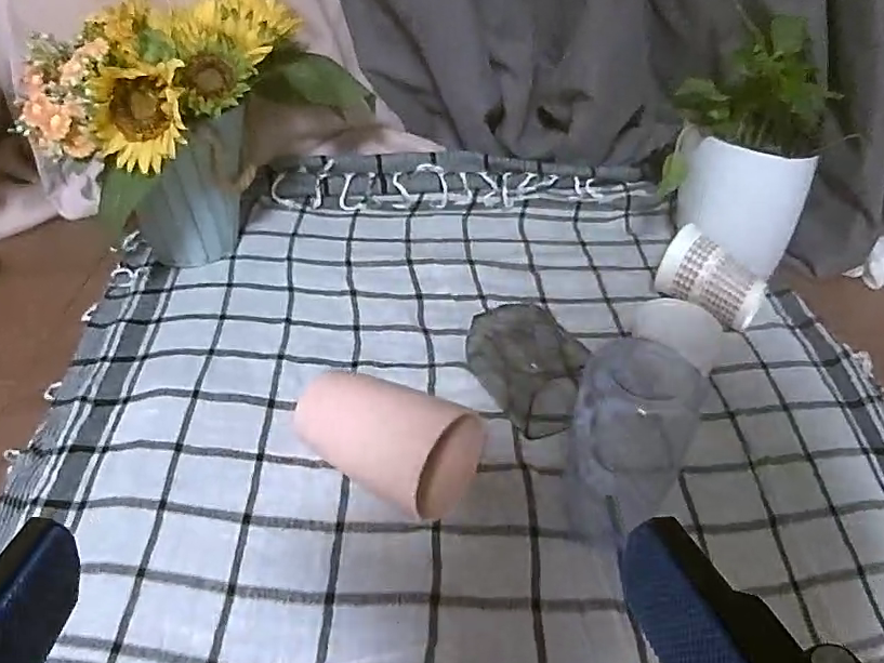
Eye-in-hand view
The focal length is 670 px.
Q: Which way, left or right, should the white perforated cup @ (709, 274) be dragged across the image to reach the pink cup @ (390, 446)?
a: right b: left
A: b
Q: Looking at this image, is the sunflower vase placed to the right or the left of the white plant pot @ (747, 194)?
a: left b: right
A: a
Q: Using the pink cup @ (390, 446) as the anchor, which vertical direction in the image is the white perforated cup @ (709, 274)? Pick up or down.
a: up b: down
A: a
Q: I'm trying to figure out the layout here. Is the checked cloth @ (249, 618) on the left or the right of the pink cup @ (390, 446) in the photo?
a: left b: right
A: a
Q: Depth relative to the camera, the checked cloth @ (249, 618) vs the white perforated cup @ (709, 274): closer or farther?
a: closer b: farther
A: a
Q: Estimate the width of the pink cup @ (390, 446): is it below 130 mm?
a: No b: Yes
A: b
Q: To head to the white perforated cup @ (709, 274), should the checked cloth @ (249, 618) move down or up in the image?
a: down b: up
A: b
